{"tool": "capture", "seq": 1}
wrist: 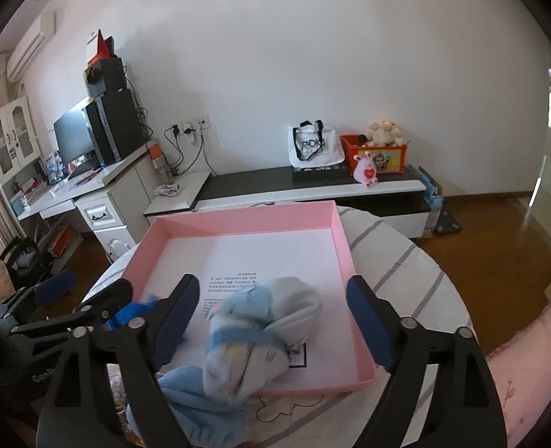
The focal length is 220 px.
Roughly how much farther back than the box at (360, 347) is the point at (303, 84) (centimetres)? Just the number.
81.6
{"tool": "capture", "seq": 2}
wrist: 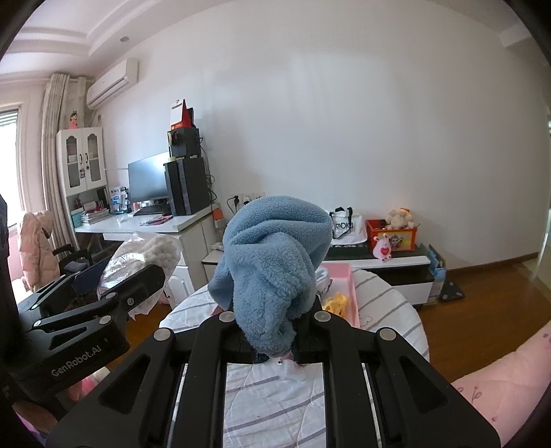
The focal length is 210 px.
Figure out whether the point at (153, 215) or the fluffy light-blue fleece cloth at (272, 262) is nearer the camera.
fluffy light-blue fleece cloth at (272, 262)
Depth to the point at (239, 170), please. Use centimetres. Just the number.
151.0
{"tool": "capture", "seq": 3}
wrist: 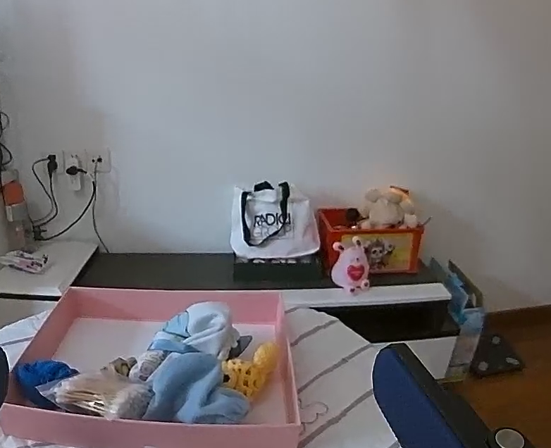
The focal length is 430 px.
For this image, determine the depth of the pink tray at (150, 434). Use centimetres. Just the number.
33.2
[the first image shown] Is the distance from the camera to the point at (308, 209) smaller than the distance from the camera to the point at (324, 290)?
No.
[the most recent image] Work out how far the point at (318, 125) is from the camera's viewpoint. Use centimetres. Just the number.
145.9
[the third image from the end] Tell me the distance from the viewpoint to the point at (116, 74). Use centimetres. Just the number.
75.7
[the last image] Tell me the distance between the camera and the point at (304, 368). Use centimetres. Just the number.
48.2
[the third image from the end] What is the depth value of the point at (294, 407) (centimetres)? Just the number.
14.4
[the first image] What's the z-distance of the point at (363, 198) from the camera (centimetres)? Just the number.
104.3
